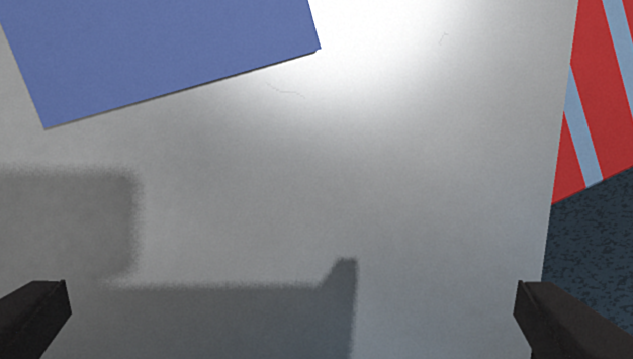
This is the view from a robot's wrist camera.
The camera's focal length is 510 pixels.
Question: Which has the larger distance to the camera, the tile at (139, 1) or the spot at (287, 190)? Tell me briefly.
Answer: My answer is the spot at (287, 190).

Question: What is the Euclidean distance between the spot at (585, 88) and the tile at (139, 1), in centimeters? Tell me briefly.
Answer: About 19.4 centimeters apart.

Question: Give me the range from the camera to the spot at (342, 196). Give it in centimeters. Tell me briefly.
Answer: Depth: 22.2 centimeters.

